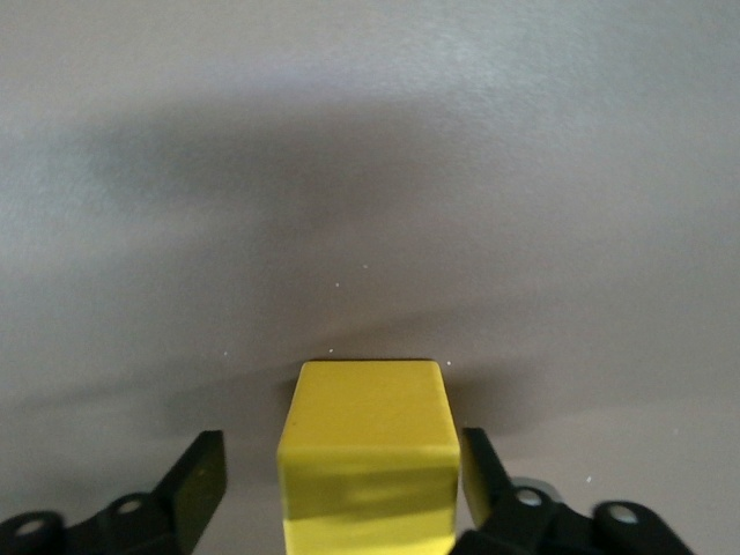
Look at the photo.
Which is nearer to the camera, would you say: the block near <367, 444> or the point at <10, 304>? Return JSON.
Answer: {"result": "block near <367, 444>"}
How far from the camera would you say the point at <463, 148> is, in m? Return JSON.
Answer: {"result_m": 0.145}
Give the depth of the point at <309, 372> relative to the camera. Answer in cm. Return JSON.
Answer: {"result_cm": 16.4}
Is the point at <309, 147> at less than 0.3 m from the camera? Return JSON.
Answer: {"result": true}
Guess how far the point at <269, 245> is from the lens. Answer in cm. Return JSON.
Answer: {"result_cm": 15.6}
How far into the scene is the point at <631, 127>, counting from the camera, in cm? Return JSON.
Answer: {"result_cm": 14.2}
